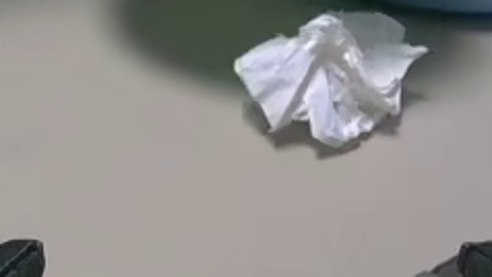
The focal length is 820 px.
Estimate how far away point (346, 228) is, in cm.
28.5
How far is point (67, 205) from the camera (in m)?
0.285
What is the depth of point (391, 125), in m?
0.346
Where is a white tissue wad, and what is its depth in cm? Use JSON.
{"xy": [333, 77], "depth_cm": 34.6}
